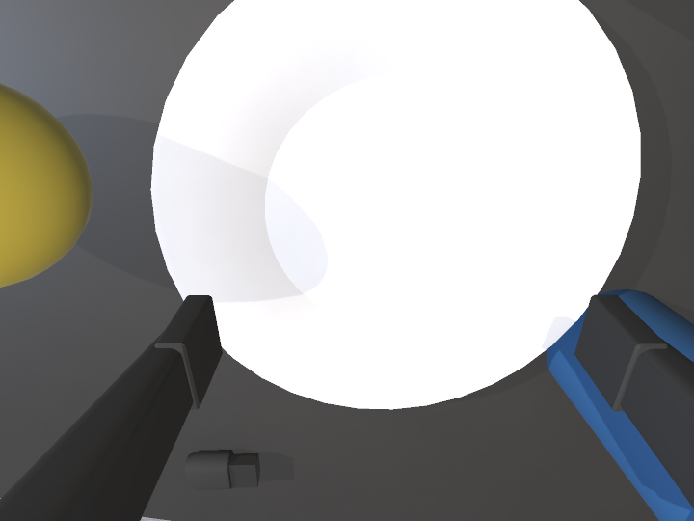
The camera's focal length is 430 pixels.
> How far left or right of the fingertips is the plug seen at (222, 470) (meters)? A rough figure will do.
I'd say 0.08 meters to the left.
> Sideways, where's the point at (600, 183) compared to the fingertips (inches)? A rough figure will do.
4 inches to the right to line up with the point at (600, 183).
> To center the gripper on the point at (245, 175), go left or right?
Easy: left.
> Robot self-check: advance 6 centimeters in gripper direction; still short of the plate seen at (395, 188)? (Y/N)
Y
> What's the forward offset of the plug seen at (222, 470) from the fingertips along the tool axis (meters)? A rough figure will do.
0.07 meters.
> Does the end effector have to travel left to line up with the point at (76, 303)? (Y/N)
Y
